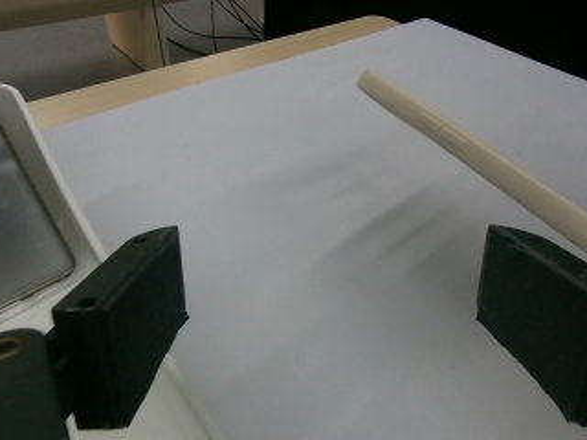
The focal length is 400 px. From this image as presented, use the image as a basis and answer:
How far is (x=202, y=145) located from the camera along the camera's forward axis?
1.138 feet

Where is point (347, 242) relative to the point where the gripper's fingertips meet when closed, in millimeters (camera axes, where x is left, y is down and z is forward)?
(-26, 8, 162)

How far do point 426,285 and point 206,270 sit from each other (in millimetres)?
141

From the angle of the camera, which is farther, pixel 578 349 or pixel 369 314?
pixel 369 314

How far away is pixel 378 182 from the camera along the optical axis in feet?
1.07

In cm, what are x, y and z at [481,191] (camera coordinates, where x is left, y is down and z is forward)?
(-15.5, -2.3, 32.4)

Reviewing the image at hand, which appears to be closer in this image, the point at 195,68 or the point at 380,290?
the point at 380,290

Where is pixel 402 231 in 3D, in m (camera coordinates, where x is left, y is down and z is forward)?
(-0.079, 0.009, 0.286)

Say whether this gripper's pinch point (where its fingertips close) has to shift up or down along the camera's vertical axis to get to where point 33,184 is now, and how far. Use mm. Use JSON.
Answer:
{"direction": "up", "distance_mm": 28}

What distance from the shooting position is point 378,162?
345 mm

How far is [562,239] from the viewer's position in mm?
286

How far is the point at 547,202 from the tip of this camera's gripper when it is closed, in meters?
0.10

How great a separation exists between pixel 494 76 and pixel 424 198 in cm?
26.8

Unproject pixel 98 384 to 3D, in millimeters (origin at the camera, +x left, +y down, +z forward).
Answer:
(33, 28, 67)

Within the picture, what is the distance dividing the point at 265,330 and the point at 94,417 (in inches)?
6.25

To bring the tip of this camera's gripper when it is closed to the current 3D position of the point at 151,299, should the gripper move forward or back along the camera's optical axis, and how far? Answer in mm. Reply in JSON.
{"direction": "back", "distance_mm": 32}

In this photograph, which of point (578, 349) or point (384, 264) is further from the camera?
point (384, 264)

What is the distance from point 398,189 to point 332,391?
174mm

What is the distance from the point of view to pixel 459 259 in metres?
0.27

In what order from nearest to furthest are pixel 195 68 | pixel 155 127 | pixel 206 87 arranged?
pixel 155 127, pixel 206 87, pixel 195 68

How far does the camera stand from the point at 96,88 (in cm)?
44.9

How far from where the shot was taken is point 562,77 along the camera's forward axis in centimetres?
48.0

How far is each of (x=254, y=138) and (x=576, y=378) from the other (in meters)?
0.32

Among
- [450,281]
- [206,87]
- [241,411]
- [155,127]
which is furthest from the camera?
[206,87]

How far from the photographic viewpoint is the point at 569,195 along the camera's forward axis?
327 mm

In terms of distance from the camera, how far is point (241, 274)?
25.2cm

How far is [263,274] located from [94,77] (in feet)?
6.24
